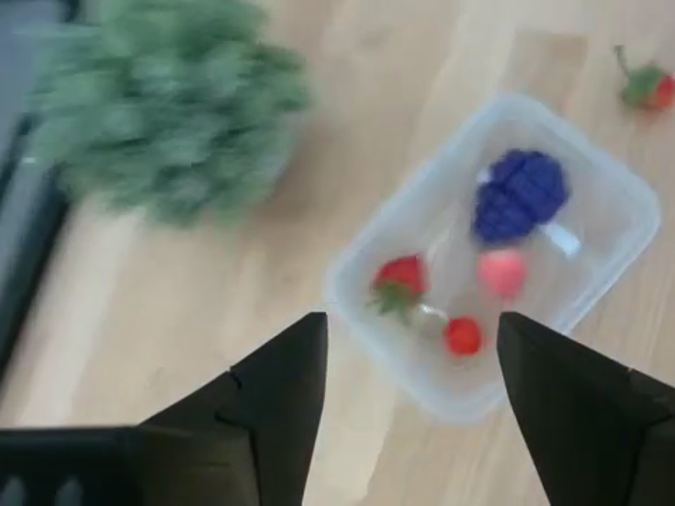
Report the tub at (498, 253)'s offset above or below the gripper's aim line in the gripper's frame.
down by 0.037 m

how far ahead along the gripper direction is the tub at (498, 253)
0.165 m

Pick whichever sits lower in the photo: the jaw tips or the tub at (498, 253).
the jaw tips

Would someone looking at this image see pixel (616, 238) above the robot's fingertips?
yes

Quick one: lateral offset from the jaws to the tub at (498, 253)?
right by 0.064 m

